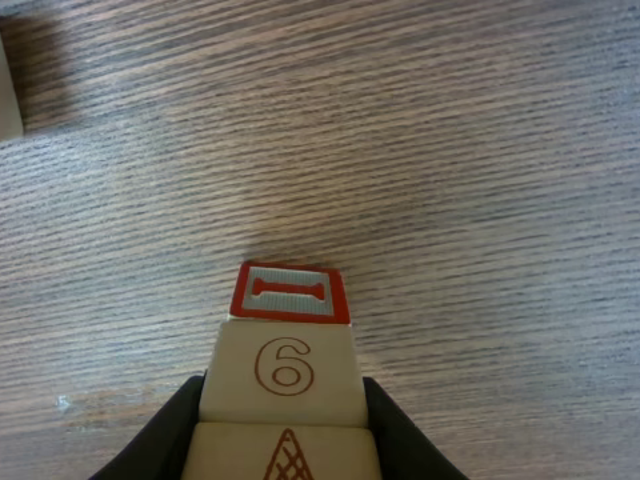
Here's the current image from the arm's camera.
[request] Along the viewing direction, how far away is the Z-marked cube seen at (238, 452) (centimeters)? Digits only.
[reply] 7.0
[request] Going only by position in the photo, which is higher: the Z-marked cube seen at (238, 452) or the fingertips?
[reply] the fingertips
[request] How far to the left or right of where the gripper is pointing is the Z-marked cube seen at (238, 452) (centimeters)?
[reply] left by 0.7
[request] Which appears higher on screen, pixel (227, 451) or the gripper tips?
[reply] the gripper tips
